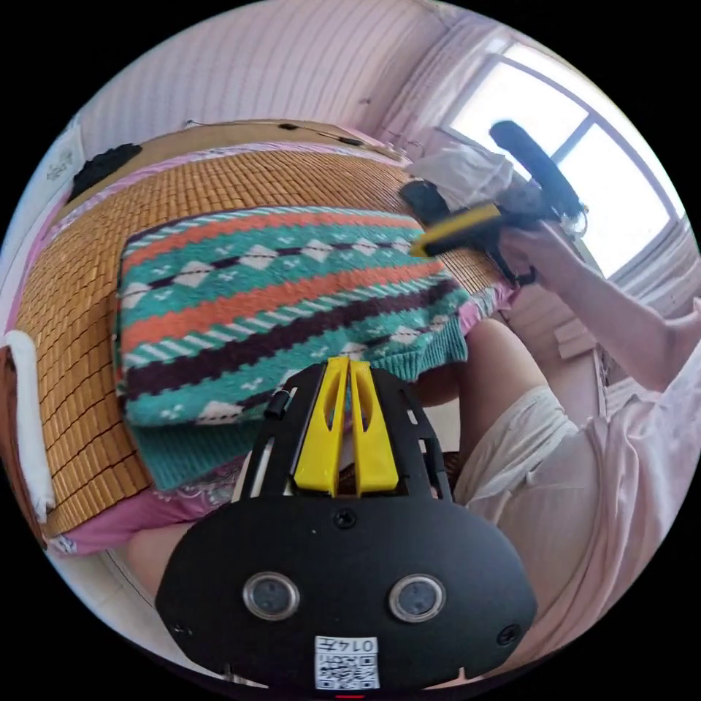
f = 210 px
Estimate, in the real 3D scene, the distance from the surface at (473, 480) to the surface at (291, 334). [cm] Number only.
33.0
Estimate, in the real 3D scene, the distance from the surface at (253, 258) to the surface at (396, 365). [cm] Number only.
22.8
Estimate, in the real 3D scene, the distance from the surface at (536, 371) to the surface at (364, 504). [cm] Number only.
41.5
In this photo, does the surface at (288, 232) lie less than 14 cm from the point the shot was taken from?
no
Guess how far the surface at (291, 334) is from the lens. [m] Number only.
0.226
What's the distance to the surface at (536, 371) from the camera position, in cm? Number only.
29.3
